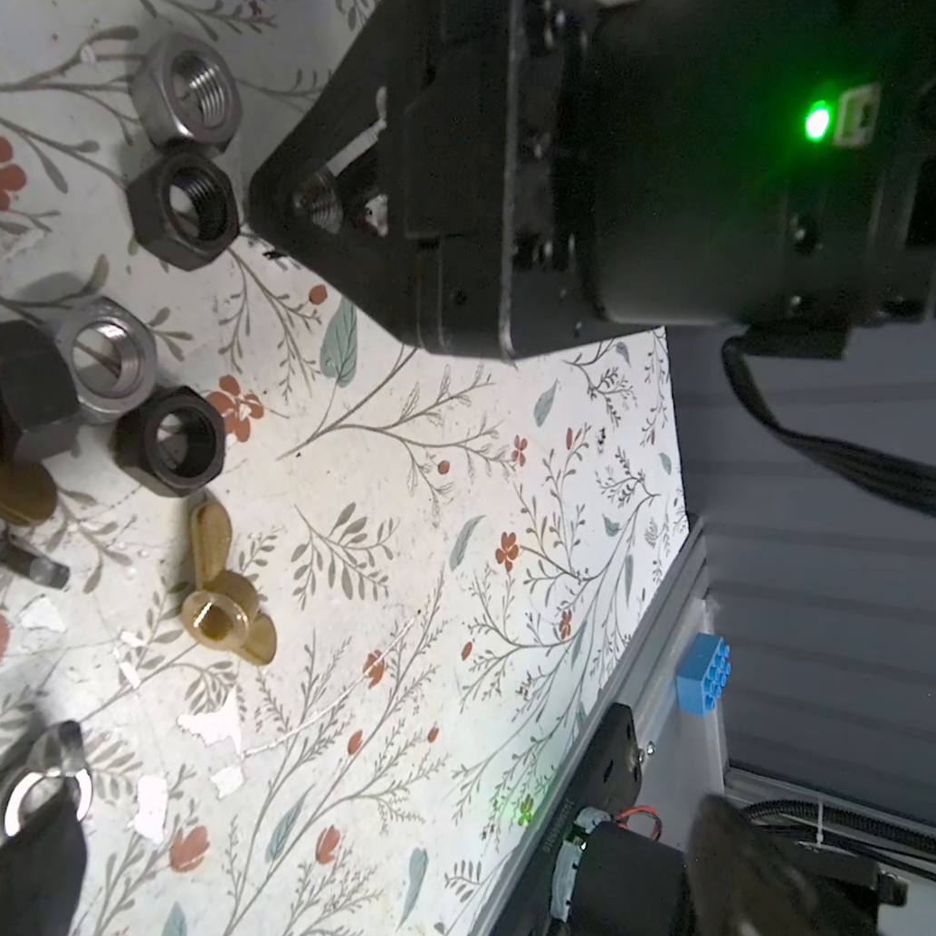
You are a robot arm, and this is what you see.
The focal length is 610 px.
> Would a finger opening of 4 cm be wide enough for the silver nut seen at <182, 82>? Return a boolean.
true
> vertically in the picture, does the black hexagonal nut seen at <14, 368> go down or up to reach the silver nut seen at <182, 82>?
up
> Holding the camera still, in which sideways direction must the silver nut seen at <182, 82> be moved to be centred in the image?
right
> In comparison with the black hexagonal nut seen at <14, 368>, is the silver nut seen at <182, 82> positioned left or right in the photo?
right
